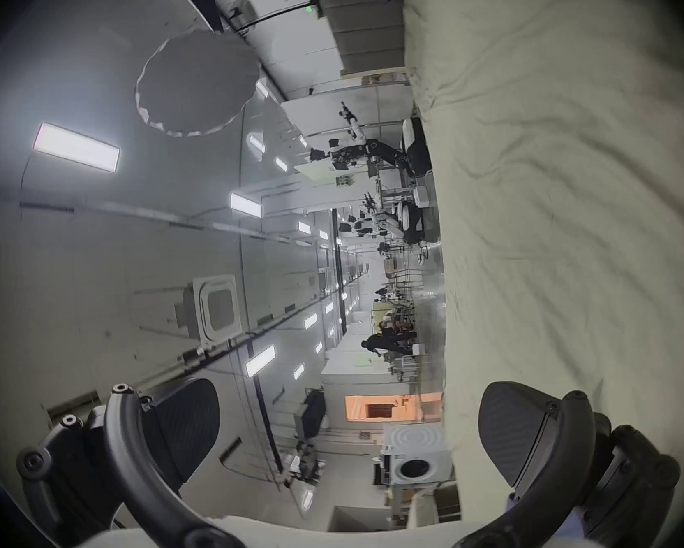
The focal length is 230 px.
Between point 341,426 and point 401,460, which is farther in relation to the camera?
point 341,426

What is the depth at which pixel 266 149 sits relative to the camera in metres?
7.92

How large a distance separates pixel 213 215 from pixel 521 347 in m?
7.08

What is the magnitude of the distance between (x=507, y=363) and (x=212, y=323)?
12.018ft

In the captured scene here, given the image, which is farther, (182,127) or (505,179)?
(182,127)

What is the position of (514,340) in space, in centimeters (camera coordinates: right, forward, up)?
(33.9, 36.7, -13.5)

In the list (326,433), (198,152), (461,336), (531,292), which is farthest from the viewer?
(326,433)

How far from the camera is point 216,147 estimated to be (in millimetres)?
5726

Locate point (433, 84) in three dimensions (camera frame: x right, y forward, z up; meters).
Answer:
(0.324, 0.613, 0.683)

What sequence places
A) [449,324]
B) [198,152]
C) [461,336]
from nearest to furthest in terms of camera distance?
1. [461,336]
2. [449,324]
3. [198,152]

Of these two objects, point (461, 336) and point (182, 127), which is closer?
point (461, 336)

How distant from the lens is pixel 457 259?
770mm

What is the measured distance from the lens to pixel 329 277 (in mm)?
9375

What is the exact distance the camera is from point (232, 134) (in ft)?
21.15

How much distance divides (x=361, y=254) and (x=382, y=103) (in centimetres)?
652.7

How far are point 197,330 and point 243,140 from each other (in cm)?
712.7

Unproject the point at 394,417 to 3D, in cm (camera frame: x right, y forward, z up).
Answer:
(176.3, 696.2, -498.1)

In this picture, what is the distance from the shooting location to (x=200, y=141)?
5.05 m

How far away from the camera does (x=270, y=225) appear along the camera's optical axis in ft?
25.19

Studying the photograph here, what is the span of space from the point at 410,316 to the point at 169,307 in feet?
21.46

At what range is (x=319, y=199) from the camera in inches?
256.12

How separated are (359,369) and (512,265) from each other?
766.5cm

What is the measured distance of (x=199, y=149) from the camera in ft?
16.67
